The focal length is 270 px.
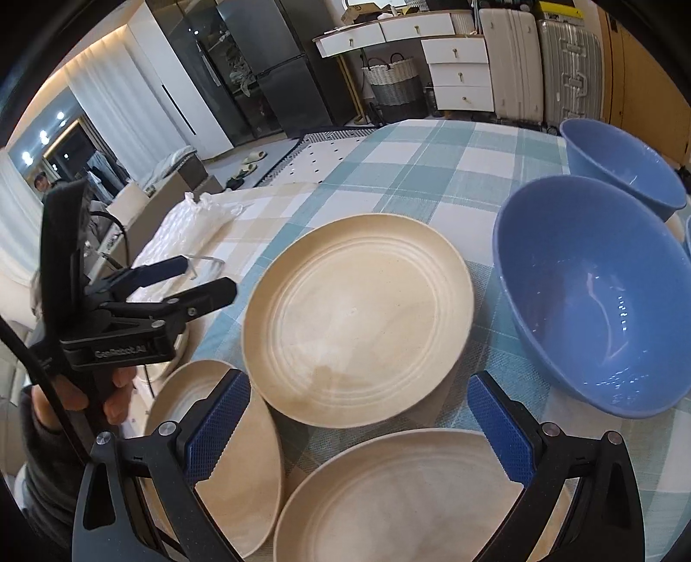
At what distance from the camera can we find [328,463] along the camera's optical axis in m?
0.147

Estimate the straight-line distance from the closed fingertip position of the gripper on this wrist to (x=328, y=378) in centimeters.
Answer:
9.4

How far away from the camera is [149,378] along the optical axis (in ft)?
1.230

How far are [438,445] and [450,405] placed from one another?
3.8cm

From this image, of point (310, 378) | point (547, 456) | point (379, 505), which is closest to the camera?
point (547, 456)

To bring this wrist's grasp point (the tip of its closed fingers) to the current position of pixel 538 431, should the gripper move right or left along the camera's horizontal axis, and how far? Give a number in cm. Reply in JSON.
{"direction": "right", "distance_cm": 5.6}

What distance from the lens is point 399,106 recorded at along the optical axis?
1428 mm

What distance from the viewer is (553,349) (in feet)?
0.538

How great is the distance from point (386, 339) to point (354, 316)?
39mm

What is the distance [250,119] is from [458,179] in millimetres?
2666

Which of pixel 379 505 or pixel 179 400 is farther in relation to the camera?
pixel 179 400

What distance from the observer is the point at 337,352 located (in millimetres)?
226

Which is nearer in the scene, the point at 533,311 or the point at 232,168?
the point at 533,311

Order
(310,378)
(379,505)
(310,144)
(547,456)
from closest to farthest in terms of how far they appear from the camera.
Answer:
(547,456)
(379,505)
(310,378)
(310,144)

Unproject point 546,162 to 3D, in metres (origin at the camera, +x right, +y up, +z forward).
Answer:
(0.281, 0.203, 0.281)

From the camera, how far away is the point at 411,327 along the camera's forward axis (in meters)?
0.216

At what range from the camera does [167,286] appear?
0.472 m

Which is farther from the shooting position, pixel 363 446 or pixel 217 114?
pixel 217 114

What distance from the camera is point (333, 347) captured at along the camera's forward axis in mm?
230

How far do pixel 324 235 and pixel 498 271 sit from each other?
0.207 m

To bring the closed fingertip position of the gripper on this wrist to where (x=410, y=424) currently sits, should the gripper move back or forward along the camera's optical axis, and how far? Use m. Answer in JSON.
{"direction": "forward", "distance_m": 0.051}

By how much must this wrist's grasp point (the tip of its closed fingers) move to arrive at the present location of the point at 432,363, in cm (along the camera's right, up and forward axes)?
(5.5, -1.2, 5.8)

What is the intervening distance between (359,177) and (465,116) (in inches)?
61.13

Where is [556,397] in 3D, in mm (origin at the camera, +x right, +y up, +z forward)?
(147, -73, 145)

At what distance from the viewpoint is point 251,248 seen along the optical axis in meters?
0.531

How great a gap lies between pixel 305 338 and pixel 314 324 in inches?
0.65

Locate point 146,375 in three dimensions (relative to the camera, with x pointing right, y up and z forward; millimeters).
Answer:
(-402, -145, 371)
